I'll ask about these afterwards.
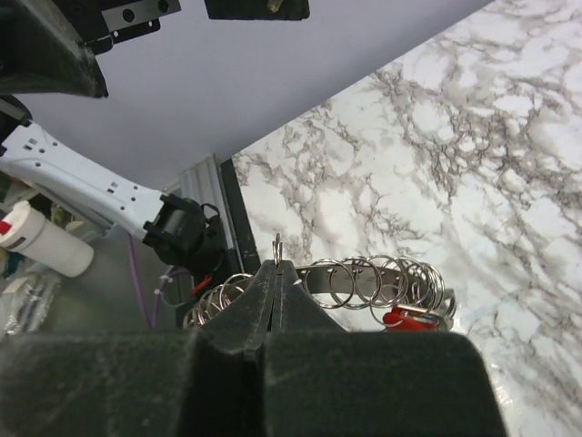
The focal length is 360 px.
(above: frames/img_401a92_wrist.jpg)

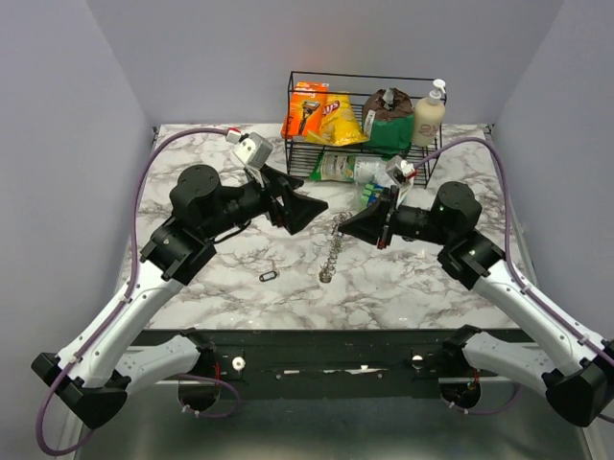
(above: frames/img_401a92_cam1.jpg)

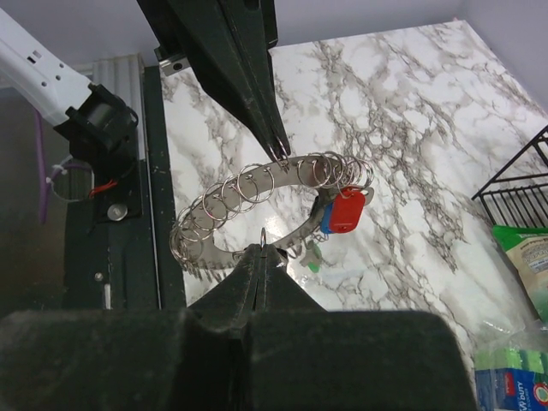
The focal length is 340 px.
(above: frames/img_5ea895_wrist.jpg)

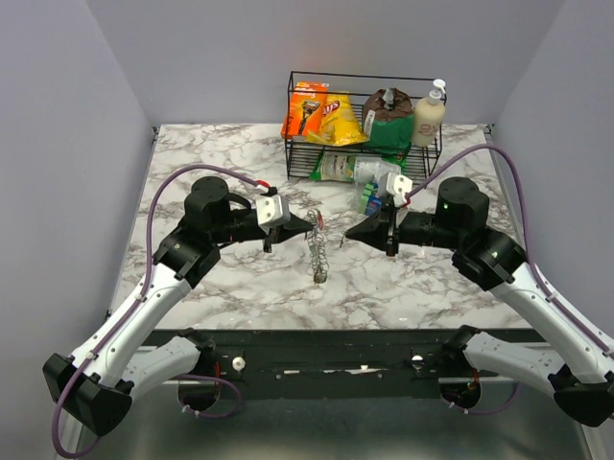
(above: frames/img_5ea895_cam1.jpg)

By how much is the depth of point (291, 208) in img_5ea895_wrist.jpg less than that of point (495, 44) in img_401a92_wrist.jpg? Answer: 9.6 centimetres
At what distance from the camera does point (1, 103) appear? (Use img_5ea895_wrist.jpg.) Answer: 62.7 centimetres
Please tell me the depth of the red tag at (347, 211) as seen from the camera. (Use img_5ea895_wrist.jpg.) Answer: 22.4 centimetres
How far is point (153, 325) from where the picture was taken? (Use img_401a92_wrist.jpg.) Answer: 58.5 centimetres
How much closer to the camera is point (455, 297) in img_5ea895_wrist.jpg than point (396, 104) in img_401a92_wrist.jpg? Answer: 18.2 centimetres
